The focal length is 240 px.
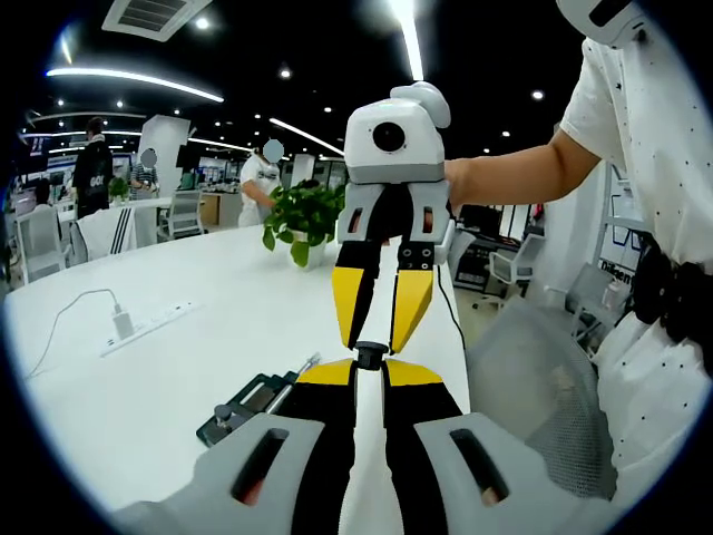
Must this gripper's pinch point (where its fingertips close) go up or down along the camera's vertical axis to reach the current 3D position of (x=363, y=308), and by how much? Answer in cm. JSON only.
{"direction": "up", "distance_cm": 2.9}

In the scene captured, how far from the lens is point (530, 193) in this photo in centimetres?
25.8

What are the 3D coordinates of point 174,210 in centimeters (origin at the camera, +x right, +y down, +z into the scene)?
(-246.7, -63.4, 226.1)

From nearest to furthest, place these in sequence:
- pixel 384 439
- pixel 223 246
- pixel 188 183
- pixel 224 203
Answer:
1. pixel 384 439
2. pixel 223 246
3. pixel 188 183
4. pixel 224 203

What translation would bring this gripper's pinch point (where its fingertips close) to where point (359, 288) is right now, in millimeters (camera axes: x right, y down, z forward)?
(-7, -41, 26)

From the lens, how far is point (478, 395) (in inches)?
12.56

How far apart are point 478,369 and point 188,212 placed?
3.439m

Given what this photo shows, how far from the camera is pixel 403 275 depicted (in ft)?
0.446

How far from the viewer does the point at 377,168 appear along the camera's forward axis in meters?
0.173

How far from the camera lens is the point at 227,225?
4.273m

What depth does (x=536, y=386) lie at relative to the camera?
22.6 centimetres

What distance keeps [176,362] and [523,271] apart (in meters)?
2.697

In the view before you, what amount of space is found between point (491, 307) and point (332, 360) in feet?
8.453

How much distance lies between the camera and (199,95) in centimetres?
272.1

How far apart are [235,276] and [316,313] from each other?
30.9 cm

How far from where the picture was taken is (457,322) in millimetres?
579

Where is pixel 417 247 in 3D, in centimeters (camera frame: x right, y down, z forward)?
(3.3, -0.7, 14.7)

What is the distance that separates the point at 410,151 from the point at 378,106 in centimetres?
4.0

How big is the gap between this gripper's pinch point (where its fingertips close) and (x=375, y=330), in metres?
0.397

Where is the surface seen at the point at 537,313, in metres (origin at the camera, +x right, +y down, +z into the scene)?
(0.300, 0.095, 0.321)

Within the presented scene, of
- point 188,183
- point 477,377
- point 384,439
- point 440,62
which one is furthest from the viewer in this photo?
point 188,183

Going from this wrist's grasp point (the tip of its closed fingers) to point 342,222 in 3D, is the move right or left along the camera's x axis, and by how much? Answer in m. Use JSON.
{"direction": "left", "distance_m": 0.020}

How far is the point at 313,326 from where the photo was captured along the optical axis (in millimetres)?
478

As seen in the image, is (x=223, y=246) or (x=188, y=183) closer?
(x=223, y=246)

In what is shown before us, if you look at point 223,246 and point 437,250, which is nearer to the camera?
point 437,250

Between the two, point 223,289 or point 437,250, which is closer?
point 437,250

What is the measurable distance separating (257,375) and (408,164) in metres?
0.340
